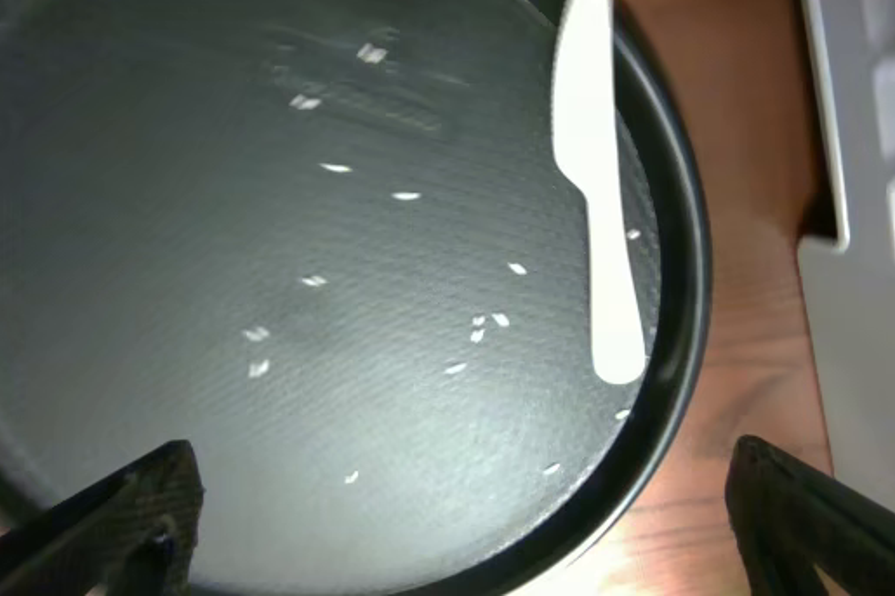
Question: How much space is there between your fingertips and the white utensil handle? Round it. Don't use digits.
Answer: Seventeen centimetres

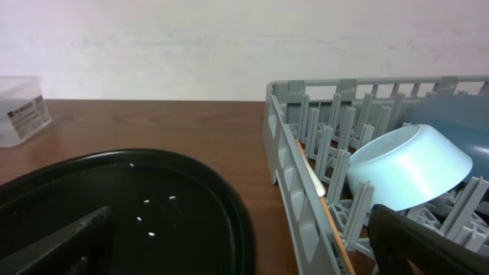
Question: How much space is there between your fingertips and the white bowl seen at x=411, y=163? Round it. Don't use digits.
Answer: Twenty centimetres

